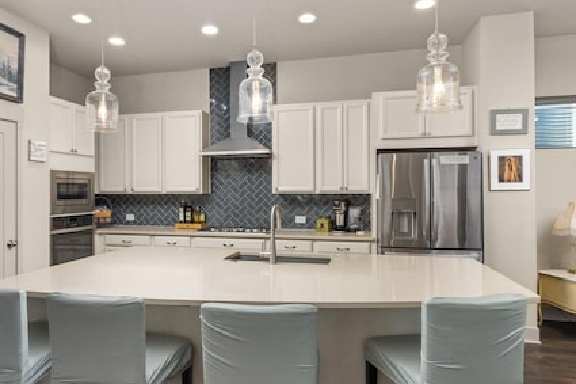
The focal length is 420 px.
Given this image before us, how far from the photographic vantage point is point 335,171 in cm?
458

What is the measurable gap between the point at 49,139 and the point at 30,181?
493mm

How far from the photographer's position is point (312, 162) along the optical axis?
463 centimetres

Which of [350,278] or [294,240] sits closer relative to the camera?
[350,278]

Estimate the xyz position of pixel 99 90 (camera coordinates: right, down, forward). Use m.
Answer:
(-1.14, -0.61, 2.44)

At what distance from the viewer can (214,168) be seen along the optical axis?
5.19 metres

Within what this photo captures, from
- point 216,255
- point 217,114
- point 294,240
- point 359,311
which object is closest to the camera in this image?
point 359,311

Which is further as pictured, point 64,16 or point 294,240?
point 294,240

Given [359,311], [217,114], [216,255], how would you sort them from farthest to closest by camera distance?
[217,114]
[216,255]
[359,311]

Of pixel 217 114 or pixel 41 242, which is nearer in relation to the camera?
pixel 41 242

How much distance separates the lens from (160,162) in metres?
4.95

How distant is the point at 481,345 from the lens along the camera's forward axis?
1609 mm

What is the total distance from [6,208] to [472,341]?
3.59 meters

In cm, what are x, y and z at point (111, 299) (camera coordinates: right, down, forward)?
(-66, 40, 150)

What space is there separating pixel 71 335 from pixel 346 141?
3511 millimetres

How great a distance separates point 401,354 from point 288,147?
10.3 ft

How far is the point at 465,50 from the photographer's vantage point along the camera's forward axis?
4544 mm

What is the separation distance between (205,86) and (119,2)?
1.92 meters

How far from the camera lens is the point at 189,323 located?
2.00 metres

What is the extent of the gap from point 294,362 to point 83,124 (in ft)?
13.2

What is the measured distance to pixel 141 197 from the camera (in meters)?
5.37

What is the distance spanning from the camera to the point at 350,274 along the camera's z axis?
223 centimetres

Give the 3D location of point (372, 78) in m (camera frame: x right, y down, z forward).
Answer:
(0.92, -1.28, 4.90)
